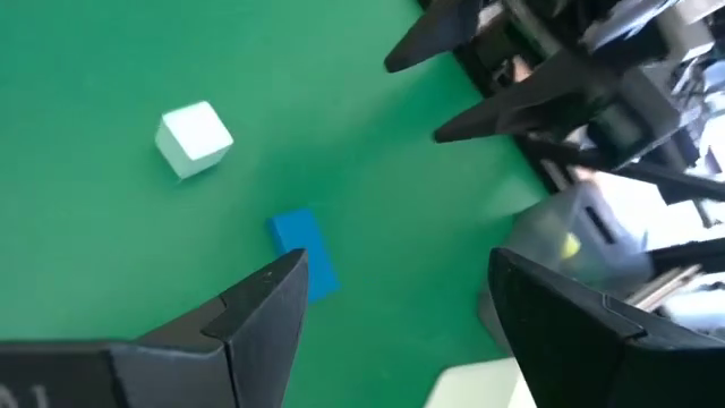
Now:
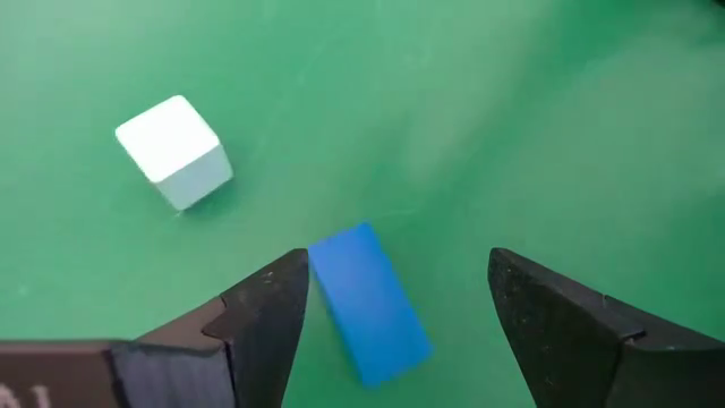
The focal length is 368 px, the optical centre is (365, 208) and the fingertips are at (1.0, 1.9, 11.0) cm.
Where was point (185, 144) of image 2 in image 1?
[207, 136]
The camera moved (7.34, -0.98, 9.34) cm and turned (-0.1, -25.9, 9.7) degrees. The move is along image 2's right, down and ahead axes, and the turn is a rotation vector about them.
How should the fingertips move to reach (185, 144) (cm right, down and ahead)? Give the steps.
Match in image 1: (207, 136)
Lens distortion: small
Corrected for the turn = (207, 136) rotated by (0.1, 25.9, -9.7) degrees = (373, 153)
Parallax in x = 373 - 185 = 188 px
Pixels from centre = 373 - 365 = 8 px
Depth = (focal length · move right - pixels from centre · move ahead) / parallax = (368 · 7.34 - 8 · 9.34) / 188 = (2701.12 - 74.72) / 188 = 2626.4 / 188 = 14.0 cm
Right of the camera = (x - centre x) · depth / focal length = (185 - 365) · 14.0 / 368 = -6.8 cm
Down from the camera = (y - centre y) · depth / focal length = (144 - 208) · 14.0 / 368 = -2.4 cm
From the fingertips = (right, down, depth) - fingertips = (-6.8, -2.4, 14.0) - (1.0, 1.9, 11.0) = (-7.8, -4.3, 3.0) cm
Would closing now pinch that exact spot? no
